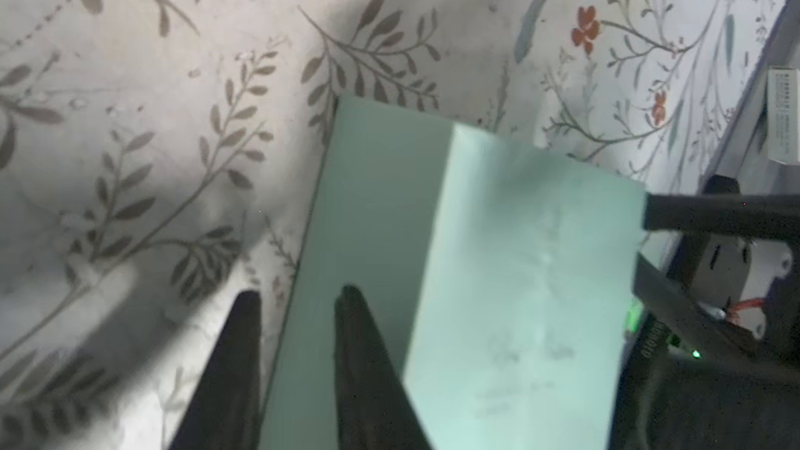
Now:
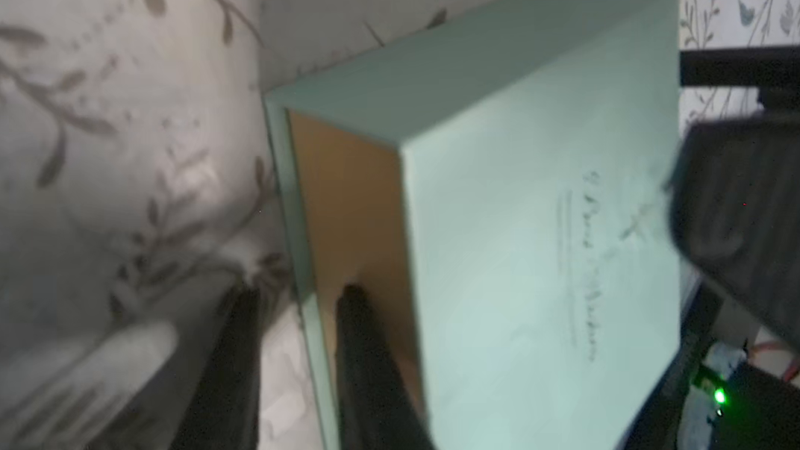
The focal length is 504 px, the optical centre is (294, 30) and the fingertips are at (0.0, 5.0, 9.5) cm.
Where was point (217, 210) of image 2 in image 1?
[165, 188]
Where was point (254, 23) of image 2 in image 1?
[189, 15]
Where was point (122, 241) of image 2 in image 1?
[74, 218]
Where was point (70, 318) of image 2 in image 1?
[29, 288]
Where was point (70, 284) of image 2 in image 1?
[27, 257]
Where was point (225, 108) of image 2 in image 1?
[166, 94]
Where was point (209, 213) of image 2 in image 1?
[157, 191]
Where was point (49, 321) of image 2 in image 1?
[9, 290]
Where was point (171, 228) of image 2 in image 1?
[120, 205]
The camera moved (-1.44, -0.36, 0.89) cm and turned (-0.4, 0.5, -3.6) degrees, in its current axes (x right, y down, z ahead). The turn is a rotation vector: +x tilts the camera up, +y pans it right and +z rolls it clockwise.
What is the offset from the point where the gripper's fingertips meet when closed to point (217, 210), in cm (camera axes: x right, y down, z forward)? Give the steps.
In image 1: (165, 188)
Lens distortion: small
With the camera's turn undone = (165, 188) rotated by (0.4, -0.5, 3.6) degrees = (151, 176)
Parallax in x = 151 - 217 = -66 px
Pixels from centre = 151 - 294 = -143 px
Depth = (focal length × move right - pixels from centre × move ahead) / parallax = (504 × (-1.44) - (-143) × 0.89) / (-66) = (-725.76 - (-127.27)) / (-66) = -598.49 / (-66) = 9.1 cm
Right of the camera ≈ -1.4 cm
Down from the camera ≈ 3.0 cm
Offset = (right, down, depth) - fingertips = (-1.4, 3.0, 9.1) - (0.0, 5.0, 9.5) = (-1.4, -2.0, -0.4) cm
Between the fingers? no
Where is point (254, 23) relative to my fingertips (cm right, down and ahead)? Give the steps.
In image 1: (189, 15)
Lens distortion: small
With the camera's turn undone = (189, 15) rotated by (0.4, -0.5, 3.6) degrees = (186, 5)
Parallax in x = 186 - 254 = -68 px
Pixels from centre = 186 - 294 = -108 px
Depth = (focal length × move right - pixels from centre × move ahead) / parallax = (504 × (-1.44) - (-108) × 0.89) / (-68) = (-725.76 - (-96.12)) / (-68) = -629.64 / (-68) = 9.3 cm
Right of the camera = (x - centre x) × depth / focal length = (254 - 294) × 9.3 / 504 = -0.7 cm
Down from the camera = (y - centre y) × depth / focal length = (23 - 30) × 9.3 / 504 = -0.1 cm
Offset = (right, down, depth) - fingertips = (-0.7, -0.1, 9.3) - (0.0, 5.0, 9.5) = (-0.7, -5.1, -0.2) cm
Between the fingers? no
